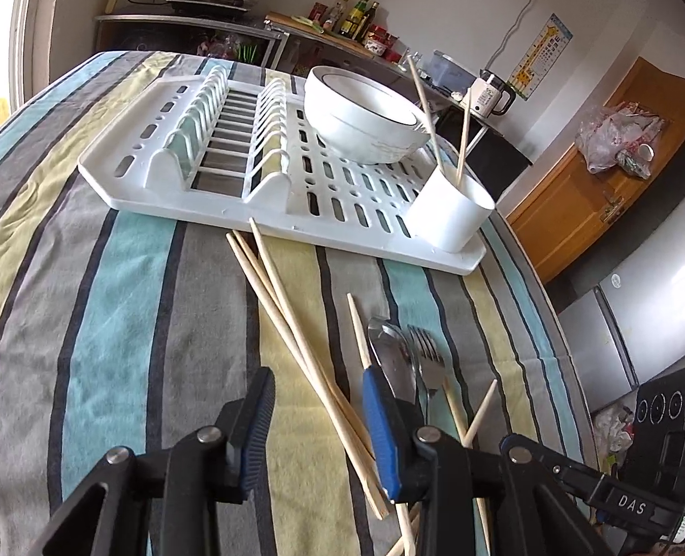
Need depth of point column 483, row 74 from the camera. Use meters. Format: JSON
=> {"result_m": 1.111}
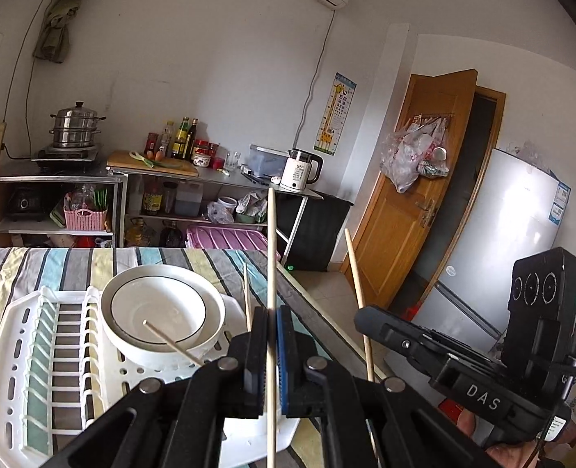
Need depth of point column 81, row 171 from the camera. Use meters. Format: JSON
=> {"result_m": 0.795}
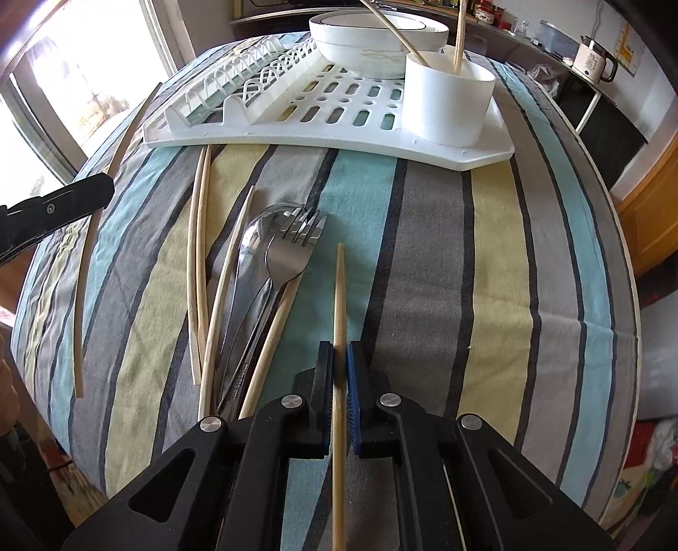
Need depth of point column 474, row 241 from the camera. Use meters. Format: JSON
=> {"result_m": 0.145}
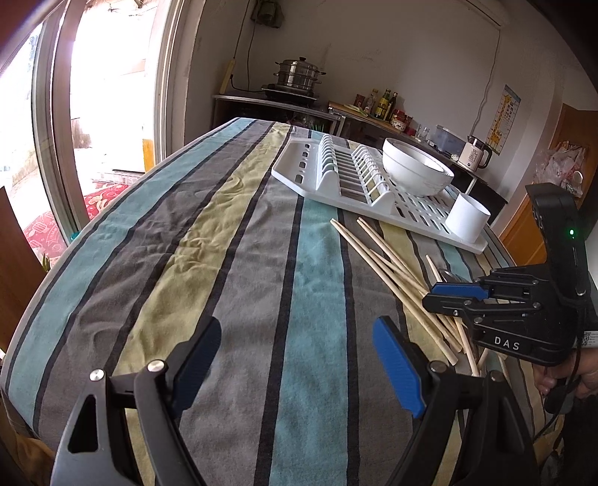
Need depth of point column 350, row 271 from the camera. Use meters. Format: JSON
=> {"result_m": 0.212}
